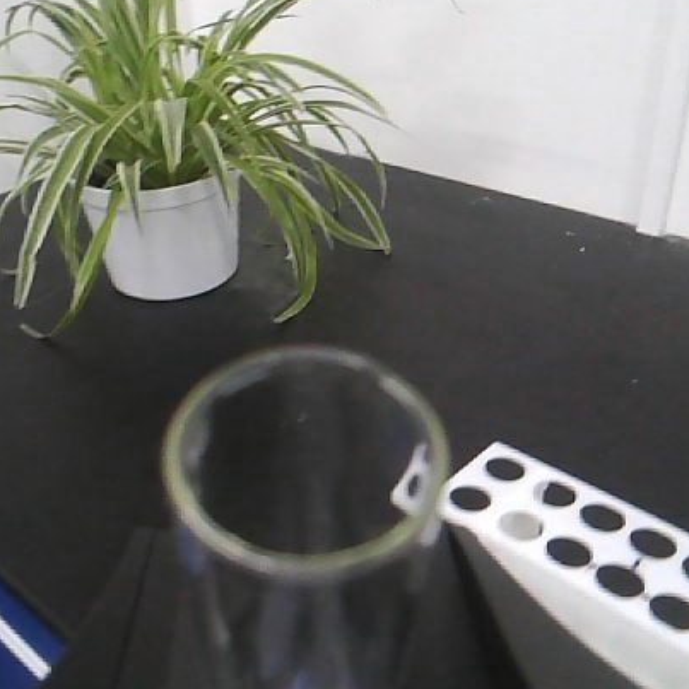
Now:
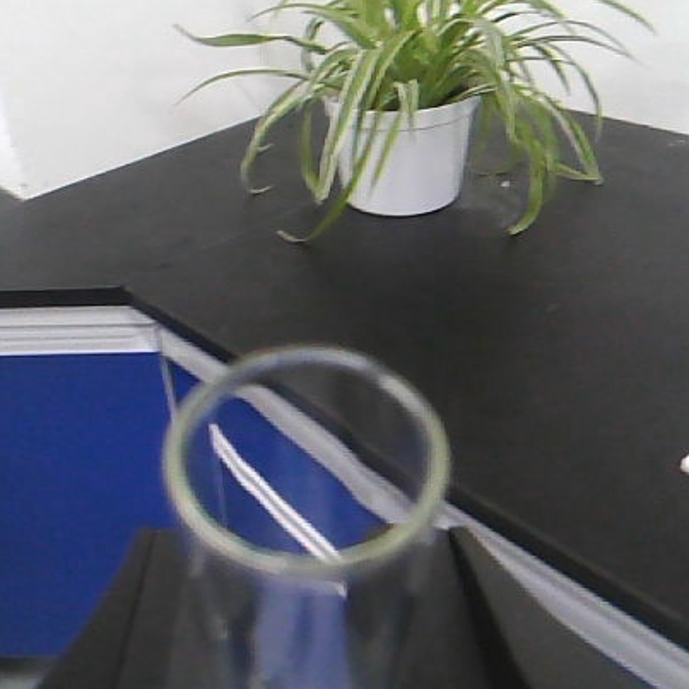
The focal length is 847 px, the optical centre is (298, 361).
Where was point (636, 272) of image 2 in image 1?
[406, 365]
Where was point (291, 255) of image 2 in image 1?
[31, 355]
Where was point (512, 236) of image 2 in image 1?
[278, 325]
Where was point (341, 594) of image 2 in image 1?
moved
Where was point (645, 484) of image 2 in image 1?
hidden
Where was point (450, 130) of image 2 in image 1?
[206, 207]
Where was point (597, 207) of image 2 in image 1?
[380, 283]
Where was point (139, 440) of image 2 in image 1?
out of view
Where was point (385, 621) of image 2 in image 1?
on the gripper
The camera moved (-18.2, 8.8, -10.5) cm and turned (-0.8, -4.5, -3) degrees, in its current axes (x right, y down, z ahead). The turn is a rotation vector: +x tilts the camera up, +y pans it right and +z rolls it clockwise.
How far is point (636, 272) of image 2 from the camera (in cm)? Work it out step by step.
Match in image 1: (406, 365)
Lens distortion: small
With the camera's turn undone = (406, 365) rotated by (0.8, 4.5, 3) degrees = (474, 361)
Shift in x = 474 - 636 = -162 px
Pixels from centre = 474 - 298 = 176 px
Depth = (focal length * move right - pixels from centre * move ahead) / shift = (847 * (-18.2) - 176 * (-10.5)) / (-162) = (-15415.4 - (-1848)) / (-162) = -13567.4 / (-162) = 83.7 cm
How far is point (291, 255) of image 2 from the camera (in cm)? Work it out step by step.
Match in image 1: (31, 355)
Lens distortion: small
With the camera's turn undone = (31, 355) rotated by (0.8, 4.5, 3) degrees = (103, 331)
Shift in x = 103 - 291 = -188 px
Pixels from centre = 103 - 298 = -195 px
Depth = (focal length * move right - pixels from centre * move ahead) / shift = (847 * (-18.2) - (-195) * (-10.5)) / (-188) = (-15415.4 - 2047.5) / (-188) = -17462.9 / (-188) = 92.9 cm
